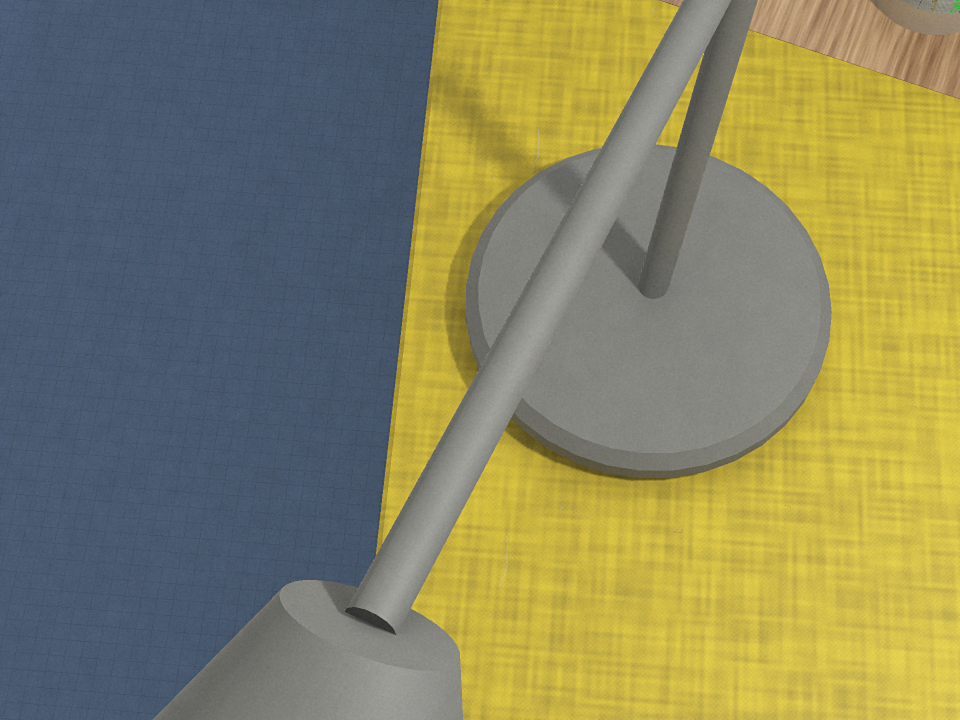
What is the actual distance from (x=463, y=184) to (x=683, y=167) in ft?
0.399

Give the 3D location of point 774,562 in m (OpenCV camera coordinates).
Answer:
(0.109, 0.075, 0.576)

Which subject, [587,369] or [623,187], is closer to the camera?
[623,187]

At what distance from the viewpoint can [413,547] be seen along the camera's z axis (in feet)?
1.082

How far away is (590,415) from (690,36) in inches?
7.67

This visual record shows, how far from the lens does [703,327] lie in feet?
1.956

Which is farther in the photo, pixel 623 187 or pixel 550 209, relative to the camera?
pixel 550 209

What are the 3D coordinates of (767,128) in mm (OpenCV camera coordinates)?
(120, -97, 654)

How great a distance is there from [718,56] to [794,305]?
12.4 centimetres

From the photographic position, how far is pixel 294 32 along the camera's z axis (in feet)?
4.946

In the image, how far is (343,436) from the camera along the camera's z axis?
1333 millimetres

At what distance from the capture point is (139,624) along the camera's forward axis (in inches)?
49.86

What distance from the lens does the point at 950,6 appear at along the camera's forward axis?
654mm

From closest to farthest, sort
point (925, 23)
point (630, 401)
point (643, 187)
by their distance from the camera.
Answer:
point (630, 401)
point (643, 187)
point (925, 23)

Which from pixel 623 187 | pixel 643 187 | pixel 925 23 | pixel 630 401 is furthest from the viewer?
pixel 925 23

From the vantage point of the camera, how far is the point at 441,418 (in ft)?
1.971

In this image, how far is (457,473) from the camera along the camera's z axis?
341mm

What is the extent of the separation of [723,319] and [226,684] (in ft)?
1.078

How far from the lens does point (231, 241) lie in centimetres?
141.3

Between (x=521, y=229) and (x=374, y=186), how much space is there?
0.836 m

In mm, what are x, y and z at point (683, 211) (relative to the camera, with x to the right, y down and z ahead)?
(74, -54, 567)

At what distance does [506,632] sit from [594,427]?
8.2 centimetres
